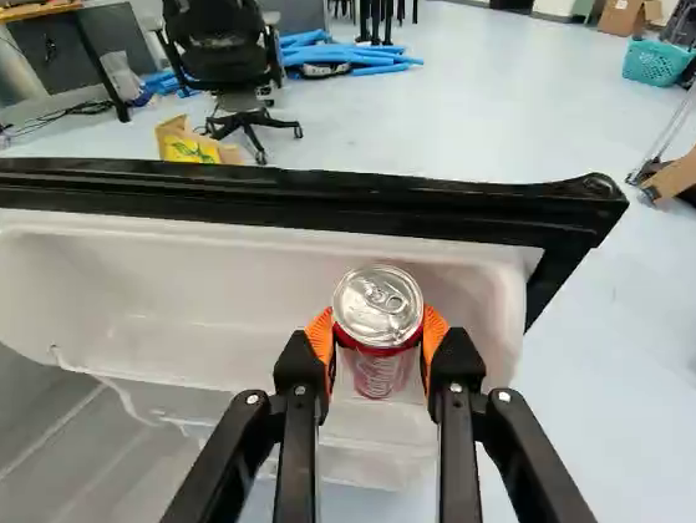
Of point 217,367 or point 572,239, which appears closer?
point 572,239

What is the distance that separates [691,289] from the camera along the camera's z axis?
3.368ft

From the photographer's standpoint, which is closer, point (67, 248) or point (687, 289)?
point (67, 248)

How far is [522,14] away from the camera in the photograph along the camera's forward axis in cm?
524.8

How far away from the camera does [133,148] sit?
2021 mm

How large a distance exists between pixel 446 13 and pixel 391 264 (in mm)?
7122

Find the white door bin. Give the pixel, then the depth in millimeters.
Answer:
(203,295), 287 millimeters

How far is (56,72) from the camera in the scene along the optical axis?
2.42 meters

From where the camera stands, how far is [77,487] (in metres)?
0.45

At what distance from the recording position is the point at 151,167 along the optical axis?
205 mm

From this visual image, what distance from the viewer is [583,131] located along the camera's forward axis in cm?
199.6

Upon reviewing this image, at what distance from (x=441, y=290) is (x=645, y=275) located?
1443mm

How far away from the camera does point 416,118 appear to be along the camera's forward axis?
2.21m

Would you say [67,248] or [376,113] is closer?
[67,248]

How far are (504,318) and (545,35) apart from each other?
5845 millimetres

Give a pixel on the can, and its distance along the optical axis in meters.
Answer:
(379, 310), 0.172 meters

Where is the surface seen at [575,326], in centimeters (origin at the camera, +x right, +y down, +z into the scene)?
(80.7, 23.2, 97.0)

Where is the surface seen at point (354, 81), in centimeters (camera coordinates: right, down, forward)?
(6.8, -168.4, 282.1)

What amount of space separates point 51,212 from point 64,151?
2.52 m
